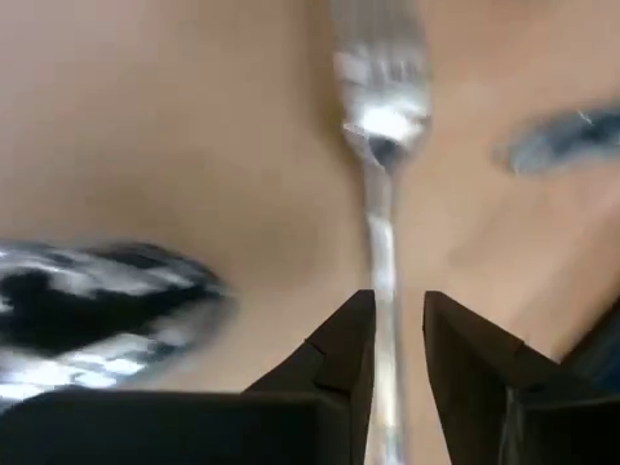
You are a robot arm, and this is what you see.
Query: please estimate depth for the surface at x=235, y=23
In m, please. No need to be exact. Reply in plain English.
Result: The distance from the camera to the surface at x=235, y=23 is 0.09 m.
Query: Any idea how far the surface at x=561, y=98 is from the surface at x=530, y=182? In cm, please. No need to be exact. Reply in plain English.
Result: The estimated distance from the surface at x=530, y=182 to the surface at x=561, y=98 is 3 cm.
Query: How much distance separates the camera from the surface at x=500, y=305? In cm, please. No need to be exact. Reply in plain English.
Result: From the lens, the surface at x=500, y=305 is about 15 cm away.
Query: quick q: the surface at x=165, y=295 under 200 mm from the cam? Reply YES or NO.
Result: YES
